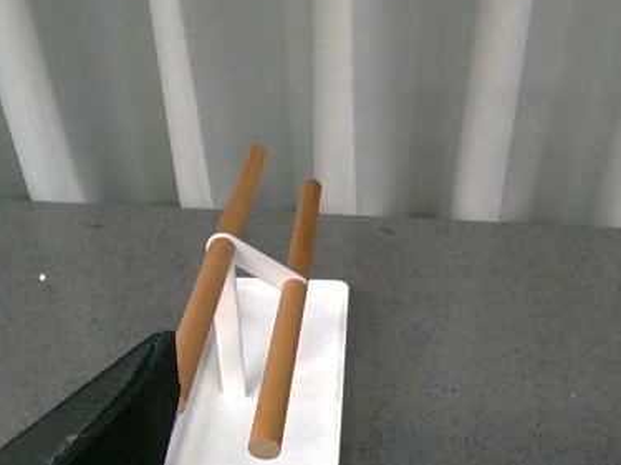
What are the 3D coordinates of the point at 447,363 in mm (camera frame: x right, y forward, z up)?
(105, 495, -99)

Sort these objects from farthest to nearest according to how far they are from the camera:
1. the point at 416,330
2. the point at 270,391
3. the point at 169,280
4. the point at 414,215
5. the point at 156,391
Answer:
the point at 414,215
the point at 169,280
the point at 416,330
the point at 270,391
the point at 156,391

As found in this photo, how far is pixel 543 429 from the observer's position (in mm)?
437

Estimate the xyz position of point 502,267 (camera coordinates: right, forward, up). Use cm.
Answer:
(17.8, 60.0, -3.2)

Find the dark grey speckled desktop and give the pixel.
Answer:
(547, 376)

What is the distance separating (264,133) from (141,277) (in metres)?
0.19

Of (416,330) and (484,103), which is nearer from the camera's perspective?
(416,330)

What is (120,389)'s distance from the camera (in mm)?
86

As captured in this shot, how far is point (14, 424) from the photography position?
1.511 feet

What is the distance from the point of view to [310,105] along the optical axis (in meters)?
0.65

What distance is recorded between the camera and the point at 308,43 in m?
0.61

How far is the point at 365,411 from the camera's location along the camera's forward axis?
1.505 feet

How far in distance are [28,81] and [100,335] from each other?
0.830 ft

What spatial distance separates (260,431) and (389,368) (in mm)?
209

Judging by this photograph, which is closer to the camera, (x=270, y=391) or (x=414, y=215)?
(x=270, y=391)

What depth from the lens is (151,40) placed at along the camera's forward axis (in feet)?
2.05

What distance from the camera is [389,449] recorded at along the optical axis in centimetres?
43.1

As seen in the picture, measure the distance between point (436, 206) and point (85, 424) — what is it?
0.64m
